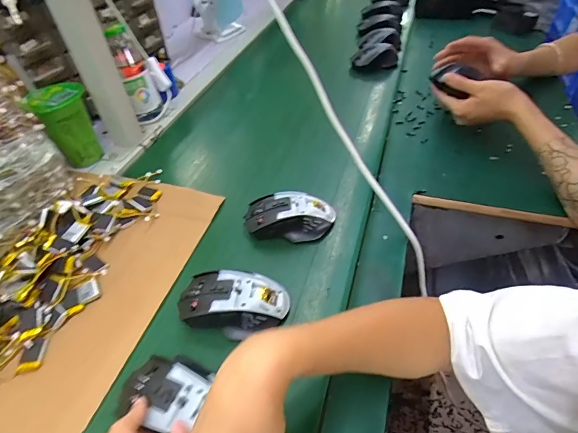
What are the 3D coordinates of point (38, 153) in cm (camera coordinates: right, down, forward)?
(-33.6, -8.4, 49.1)

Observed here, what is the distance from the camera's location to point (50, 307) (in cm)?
40.6

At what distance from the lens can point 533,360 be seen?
0.275 meters

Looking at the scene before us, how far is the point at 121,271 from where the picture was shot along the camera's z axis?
0.454 metres

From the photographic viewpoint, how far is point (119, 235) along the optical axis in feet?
1.630

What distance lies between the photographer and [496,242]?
0.535m

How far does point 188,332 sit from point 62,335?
0.137 m

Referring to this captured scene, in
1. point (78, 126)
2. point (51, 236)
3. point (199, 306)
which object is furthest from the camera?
point (78, 126)

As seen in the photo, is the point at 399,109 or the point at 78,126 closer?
the point at 78,126

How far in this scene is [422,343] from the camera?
31.4 cm

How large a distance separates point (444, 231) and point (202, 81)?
851 mm

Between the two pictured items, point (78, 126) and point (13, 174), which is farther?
point (78, 126)

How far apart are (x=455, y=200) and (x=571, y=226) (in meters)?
0.142

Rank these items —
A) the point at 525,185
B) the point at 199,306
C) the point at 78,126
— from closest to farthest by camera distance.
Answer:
1. the point at 199,306
2. the point at 525,185
3. the point at 78,126

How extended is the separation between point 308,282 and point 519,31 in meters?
0.958

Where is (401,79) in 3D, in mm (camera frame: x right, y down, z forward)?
(239, -294, 782)

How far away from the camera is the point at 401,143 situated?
60.5 centimetres

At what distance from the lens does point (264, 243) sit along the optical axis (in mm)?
479

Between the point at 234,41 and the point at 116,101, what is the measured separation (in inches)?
22.04

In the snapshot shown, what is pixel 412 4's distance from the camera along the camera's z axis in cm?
105.9

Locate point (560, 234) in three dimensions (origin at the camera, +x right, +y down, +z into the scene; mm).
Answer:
(364, 24, 491)

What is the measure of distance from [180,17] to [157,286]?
101.0cm

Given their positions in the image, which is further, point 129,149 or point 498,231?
point 129,149
